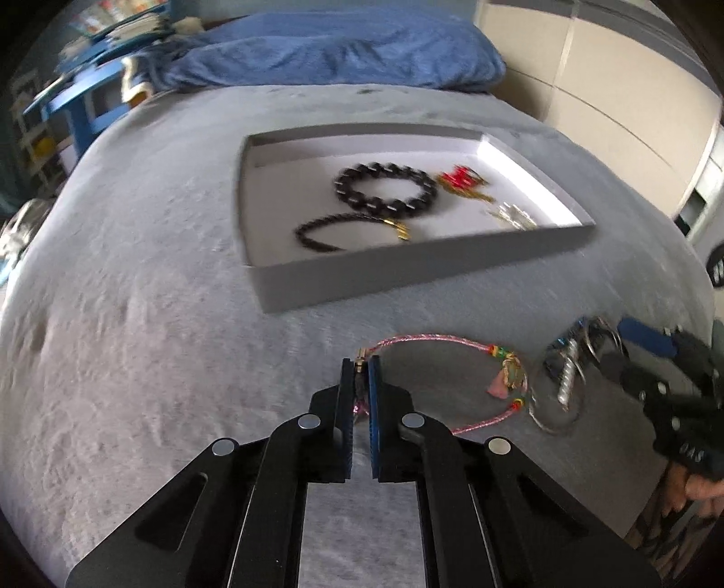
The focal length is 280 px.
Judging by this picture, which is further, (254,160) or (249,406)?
(254,160)

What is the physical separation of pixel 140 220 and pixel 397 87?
77.4 centimetres

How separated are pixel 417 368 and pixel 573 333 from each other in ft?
0.390

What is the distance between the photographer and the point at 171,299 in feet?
0.470

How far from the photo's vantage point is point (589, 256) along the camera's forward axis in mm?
211

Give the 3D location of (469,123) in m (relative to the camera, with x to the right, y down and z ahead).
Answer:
(0.214, -0.350, 0.448)

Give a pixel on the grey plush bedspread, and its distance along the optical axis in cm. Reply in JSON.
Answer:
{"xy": [135, 316], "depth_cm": 13.2}

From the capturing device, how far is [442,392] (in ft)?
0.408

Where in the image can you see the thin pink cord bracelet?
[434, 339]

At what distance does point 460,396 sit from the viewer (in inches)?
4.85

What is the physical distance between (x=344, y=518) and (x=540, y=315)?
16.5 centimetres

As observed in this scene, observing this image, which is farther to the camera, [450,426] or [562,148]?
[562,148]

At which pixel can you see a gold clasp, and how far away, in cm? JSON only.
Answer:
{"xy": [402, 230], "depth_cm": 18.5}

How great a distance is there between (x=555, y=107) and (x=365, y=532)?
1.754m

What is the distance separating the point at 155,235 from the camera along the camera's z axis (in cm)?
17.7

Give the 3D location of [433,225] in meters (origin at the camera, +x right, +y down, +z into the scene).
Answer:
(0.054, -0.056, 0.202)

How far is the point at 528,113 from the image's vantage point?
1147 millimetres

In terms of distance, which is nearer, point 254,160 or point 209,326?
point 209,326

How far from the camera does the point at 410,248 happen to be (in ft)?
0.440

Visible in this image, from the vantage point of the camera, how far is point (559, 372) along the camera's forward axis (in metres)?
0.131

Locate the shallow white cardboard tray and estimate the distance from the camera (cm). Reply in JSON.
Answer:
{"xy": [407, 271], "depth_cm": 14.9}
